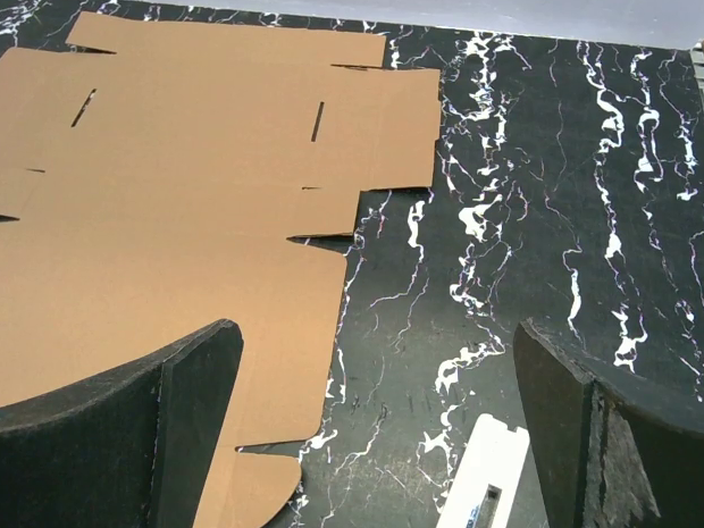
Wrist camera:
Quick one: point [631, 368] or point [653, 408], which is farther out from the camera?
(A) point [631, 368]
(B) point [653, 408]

A

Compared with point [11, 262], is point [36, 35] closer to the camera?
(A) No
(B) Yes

A

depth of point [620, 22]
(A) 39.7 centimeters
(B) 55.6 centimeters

B

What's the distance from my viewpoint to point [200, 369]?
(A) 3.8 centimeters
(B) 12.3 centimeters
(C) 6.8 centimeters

B

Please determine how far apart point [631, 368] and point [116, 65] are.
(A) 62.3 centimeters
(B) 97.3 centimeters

A

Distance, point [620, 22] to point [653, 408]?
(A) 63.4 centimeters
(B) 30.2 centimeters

A

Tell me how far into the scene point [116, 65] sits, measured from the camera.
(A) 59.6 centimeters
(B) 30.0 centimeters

A

